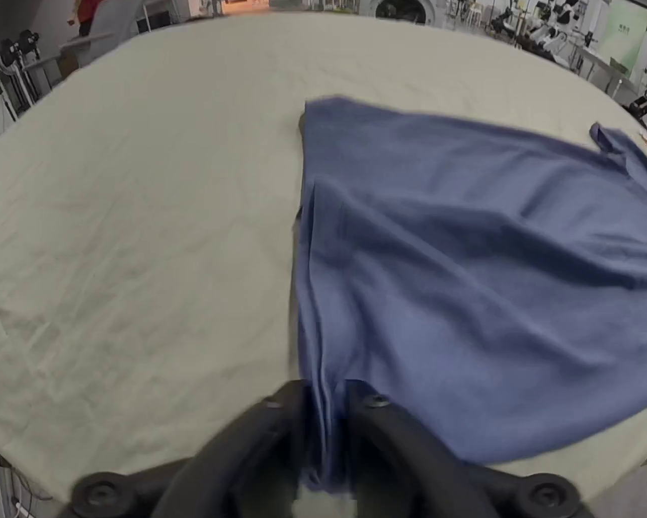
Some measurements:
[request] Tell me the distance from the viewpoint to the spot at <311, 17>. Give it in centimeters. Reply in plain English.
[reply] In camera coordinates, the spot at <311, 17> has a depth of 67.1 centimeters.
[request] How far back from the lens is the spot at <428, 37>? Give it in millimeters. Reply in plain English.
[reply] Along the camera's viewing axis, the spot at <428, 37> is 580 millimeters out.
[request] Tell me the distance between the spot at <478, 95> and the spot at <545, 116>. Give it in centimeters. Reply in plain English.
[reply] A straight line from the spot at <478, 95> to the spot at <545, 116> would be 13.5 centimeters long.
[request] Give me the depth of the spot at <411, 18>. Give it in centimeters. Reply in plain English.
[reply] Seen from the camera, the spot at <411, 18> lies at a depth of 153.6 centimeters.
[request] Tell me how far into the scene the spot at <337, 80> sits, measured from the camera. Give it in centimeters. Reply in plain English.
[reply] The spot at <337, 80> appears at a camera distance of 32.9 centimeters.
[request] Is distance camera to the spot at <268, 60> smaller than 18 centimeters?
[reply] No.
